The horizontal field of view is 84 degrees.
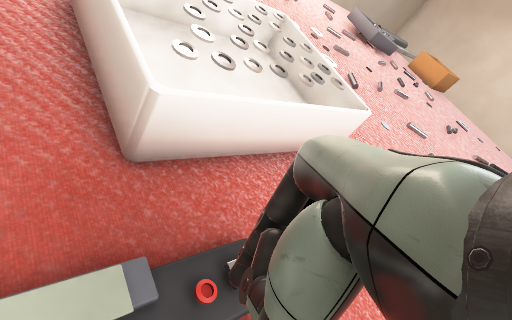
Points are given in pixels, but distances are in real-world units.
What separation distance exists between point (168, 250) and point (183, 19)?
1.276 ft

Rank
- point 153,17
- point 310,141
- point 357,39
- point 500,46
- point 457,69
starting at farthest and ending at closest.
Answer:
point 457,69 → point 500,46 → point 357,39 → point 153,17 → point 310,141

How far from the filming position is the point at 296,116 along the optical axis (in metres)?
0.340

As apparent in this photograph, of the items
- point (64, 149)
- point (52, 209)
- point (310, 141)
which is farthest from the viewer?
point (64, 149)

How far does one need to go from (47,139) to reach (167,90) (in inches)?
4.55

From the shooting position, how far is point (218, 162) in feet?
1.085

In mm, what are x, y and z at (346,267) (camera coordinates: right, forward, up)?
(26, 83, -31)

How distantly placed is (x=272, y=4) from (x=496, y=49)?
2536 mm

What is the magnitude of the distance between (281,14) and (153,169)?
16.99 inches

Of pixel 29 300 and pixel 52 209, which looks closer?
pixel 29 300

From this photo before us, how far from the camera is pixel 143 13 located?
433mm

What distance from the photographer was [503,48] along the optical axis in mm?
2413

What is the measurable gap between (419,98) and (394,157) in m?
1.351

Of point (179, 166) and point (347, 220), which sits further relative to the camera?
point (179, 166)

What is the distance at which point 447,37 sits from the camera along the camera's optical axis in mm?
2697

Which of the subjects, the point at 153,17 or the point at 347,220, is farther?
the point at 153,17

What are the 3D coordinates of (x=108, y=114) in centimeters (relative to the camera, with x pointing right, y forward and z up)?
(-15.0, 29.2, 4.6)

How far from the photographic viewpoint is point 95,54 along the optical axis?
1.000 ft

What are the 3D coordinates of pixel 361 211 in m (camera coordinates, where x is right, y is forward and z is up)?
(0.027, 0.073, -0.013)

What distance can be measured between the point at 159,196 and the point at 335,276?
21.0 centimetres

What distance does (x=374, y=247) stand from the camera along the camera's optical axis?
0.216ft

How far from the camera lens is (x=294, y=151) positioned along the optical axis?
1.395ft

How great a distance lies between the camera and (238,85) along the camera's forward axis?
17.92 inches
